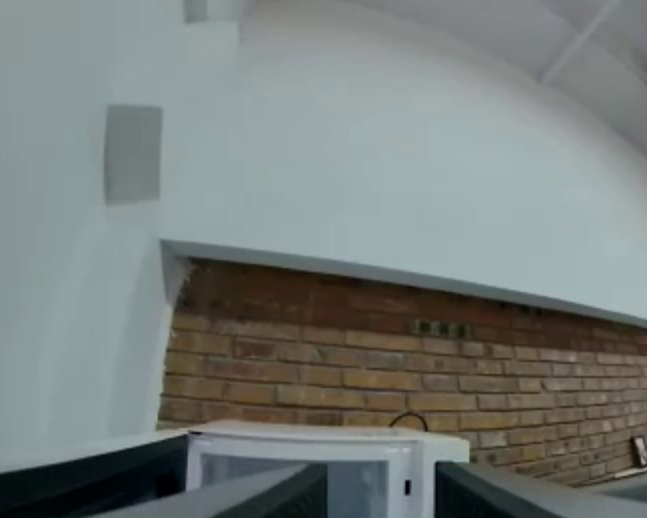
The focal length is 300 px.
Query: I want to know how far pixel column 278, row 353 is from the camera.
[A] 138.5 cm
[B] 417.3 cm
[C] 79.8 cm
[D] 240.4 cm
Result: [C] 79.8 cm
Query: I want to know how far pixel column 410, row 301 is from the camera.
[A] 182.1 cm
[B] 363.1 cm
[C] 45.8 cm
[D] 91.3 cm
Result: [D] 91.3 cm
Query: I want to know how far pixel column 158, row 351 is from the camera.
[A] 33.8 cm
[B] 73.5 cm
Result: [B] 73.5 cm
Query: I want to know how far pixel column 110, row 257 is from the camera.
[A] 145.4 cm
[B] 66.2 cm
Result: [B] 66.2 cm
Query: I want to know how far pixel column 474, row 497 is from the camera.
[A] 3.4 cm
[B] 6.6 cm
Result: [B] 6.6 cm
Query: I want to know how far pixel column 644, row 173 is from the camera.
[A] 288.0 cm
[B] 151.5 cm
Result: [B] 151.5 cm
